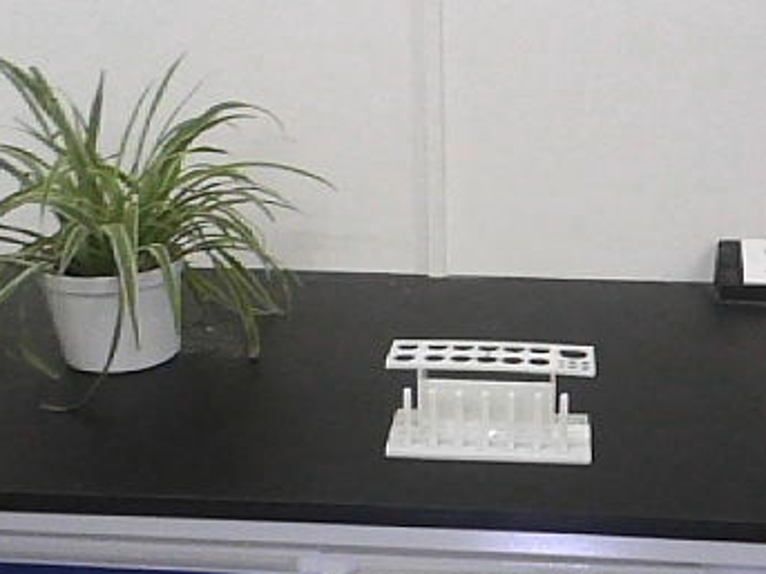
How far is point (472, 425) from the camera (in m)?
1.187
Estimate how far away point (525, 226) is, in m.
1.683
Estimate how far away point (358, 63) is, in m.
1.607
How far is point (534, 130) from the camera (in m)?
1.625
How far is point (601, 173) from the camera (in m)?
1.645
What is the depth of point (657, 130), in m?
1.615
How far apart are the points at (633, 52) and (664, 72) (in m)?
0.054
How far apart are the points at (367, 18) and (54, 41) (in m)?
0.487
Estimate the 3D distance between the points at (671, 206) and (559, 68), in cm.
26.1
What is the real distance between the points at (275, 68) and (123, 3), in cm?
24.4
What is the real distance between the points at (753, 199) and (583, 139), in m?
0.269
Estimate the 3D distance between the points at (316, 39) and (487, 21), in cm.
25.6
